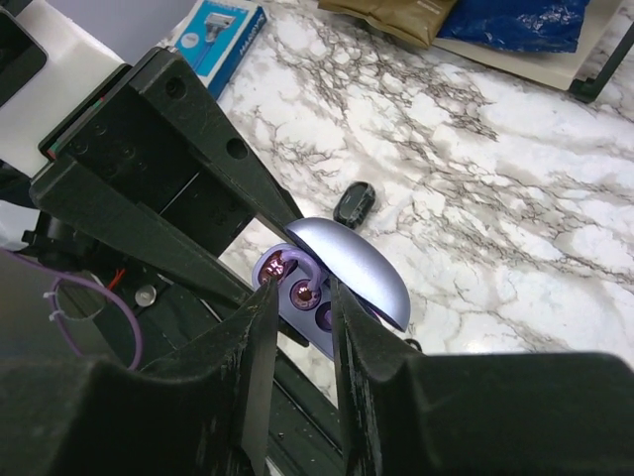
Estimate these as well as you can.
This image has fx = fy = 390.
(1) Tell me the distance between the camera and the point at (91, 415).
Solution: 3.4 cm, roughly.
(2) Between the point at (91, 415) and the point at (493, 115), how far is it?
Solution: Somewhere around 56.1 cm.
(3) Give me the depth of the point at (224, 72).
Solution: About 59.2 cm from the camera.
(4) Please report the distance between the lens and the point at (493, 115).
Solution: Close to 50.5 cm.
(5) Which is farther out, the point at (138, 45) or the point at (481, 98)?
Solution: That would be the point at (138, 45).
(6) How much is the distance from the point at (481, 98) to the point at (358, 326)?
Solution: They're about 51.1 cm apart.
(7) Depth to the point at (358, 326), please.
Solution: It's roughly 9.9 cm from the lens.
